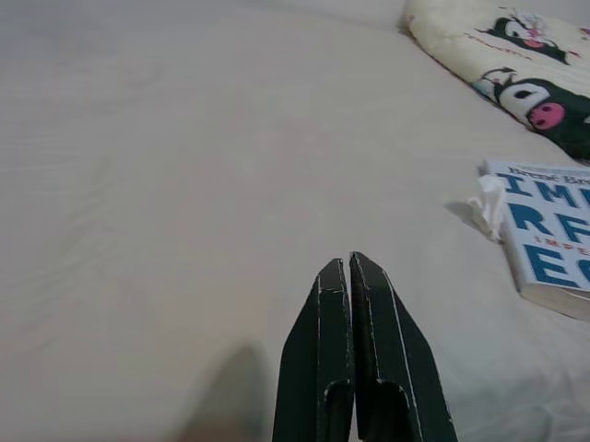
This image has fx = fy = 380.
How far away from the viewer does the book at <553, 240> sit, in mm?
About 270 millimeters
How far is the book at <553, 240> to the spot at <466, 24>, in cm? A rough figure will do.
About 74 centimeters
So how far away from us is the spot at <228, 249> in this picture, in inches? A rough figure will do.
About 9 inches
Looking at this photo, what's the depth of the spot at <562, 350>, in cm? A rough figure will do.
About 21 centimeters
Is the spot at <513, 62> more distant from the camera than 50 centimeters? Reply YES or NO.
YES
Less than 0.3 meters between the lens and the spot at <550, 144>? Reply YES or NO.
NO
